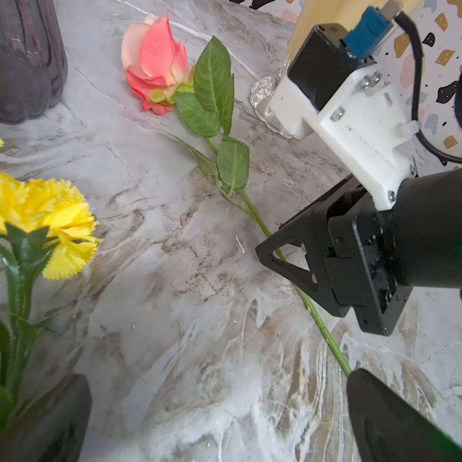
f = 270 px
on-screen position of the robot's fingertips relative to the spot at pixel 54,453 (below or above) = above
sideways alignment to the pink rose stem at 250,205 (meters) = right 0.031
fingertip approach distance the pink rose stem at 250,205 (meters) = 0.178
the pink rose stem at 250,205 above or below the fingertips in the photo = above
